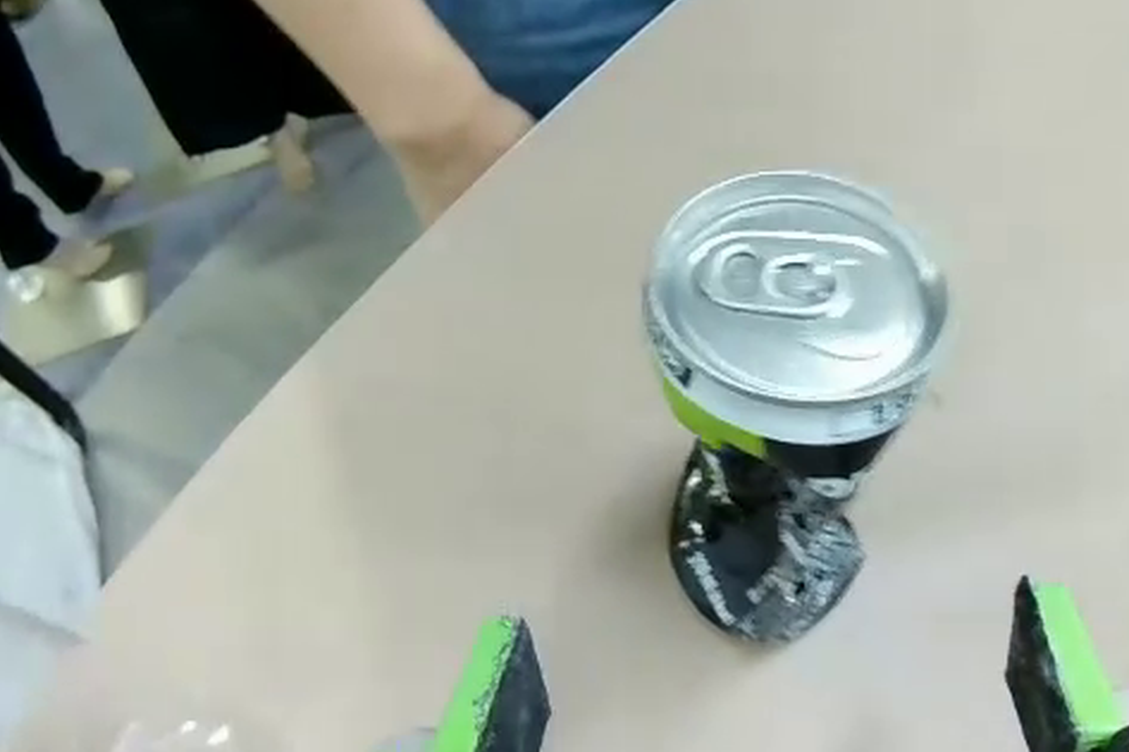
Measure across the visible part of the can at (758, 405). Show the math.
Physical size ≈ 4.2 cm
Endpoints: (671, 405), (912, 405)
Apparent size = 912 − 671 = 241 px
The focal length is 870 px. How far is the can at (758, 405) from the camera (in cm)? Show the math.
Distance = focal length × physical size ÷ apparent size = 870 × 4.2 ÷ 241 = 15.2 cm
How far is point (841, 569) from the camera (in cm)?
22.7
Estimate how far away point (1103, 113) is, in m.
0.337
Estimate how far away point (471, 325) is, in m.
0.304
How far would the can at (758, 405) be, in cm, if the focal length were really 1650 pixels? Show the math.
Distance = focal length × physical size ÷ apparent size = 1650 × 4.2 ÷ 241 = 28.8 cm
